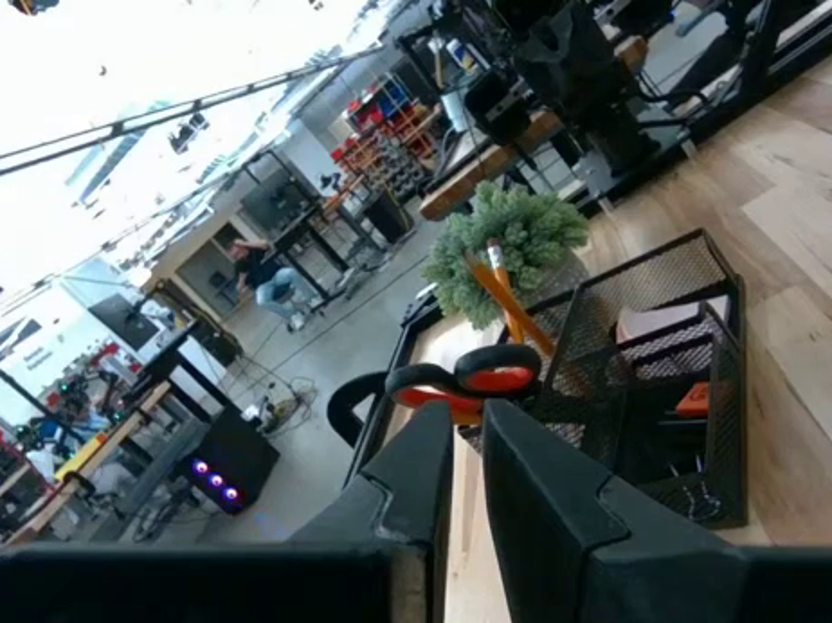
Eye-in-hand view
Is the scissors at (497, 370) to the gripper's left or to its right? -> right
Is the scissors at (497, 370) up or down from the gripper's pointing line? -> down
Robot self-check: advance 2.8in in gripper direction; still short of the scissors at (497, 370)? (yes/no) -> yes
